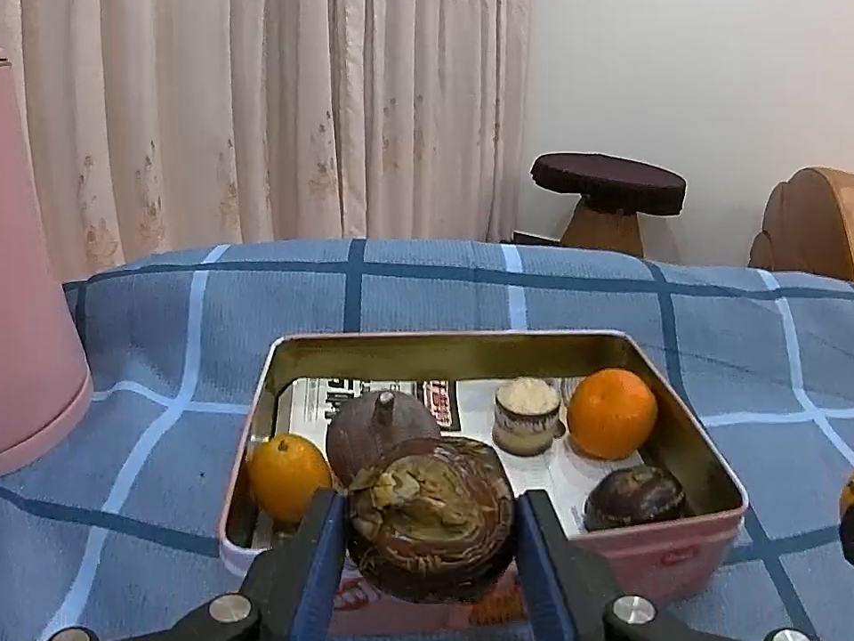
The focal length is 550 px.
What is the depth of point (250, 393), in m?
0.319
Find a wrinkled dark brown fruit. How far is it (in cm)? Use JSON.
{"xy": [431, 531], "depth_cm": 10.6}
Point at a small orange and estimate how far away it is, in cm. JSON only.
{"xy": [609, 408], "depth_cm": 26.0}
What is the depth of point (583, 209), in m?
2.033
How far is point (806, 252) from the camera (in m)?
1.282
